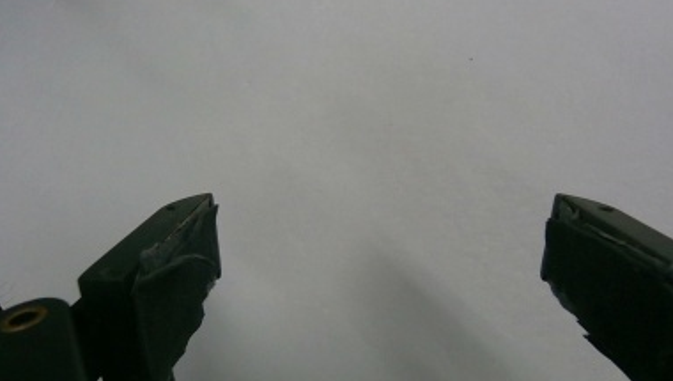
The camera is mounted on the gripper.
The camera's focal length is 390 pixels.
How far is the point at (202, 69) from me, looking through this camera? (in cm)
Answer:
Approximately 19.1 cm.
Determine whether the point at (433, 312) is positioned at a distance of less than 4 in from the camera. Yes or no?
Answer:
No.
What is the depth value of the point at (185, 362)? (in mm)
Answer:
Approximately 135 mm.
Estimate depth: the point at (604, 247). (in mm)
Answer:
Approximately 73 mm.
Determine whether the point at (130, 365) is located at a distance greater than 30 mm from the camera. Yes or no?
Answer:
Yes.
